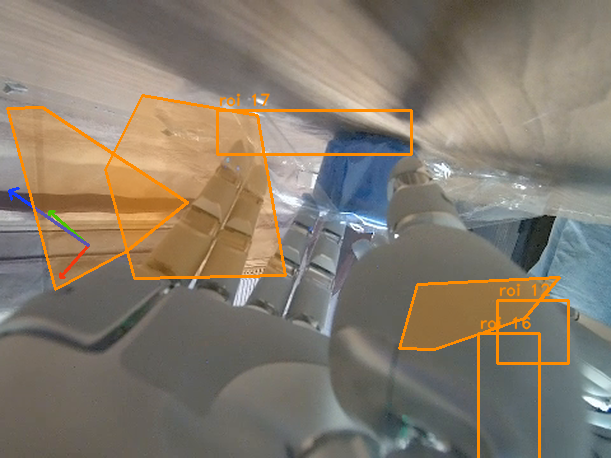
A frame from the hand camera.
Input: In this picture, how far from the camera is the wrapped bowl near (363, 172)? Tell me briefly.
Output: The wrapped bowl near (363, 172) is at a depth of 152mm.
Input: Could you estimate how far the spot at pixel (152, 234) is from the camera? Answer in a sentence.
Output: From the viewpoint of this photo, the spot at pixel (152, 234) is 635mm away.
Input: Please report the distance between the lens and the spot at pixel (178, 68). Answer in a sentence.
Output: The distance between the camera and the spot at pixel (178, 68) comes out to 122mm.
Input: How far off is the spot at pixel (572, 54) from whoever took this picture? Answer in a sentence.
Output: The picture puts the spot at pixel (572, 54) at a depth of 66mm.
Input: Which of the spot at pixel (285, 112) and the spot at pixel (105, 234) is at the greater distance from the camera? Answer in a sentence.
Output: For the spot at pixel (285, 112) versus the spot at pixel (105, 234), the deeper object is the spot at pixel (105, 234).
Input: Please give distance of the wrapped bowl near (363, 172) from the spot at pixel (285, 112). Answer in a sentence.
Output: Measured point to point, the wrapped bowl near (363, 172) and the spot at pixel (285, 112) are 53mm apart.
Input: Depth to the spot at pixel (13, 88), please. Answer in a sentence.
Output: The picture puts the spot at pixel (13, 88) at a depth of 300mm.
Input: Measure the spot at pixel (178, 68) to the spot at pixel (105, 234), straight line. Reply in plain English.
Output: Straight-line distance, the spot at pixel (178, 68) to the spot at pixel (105, 234): 595mm.
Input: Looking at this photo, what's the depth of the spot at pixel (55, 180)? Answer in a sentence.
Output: In camera coordinates, the spot at pixel (55, 180) has a depth of 507mm.
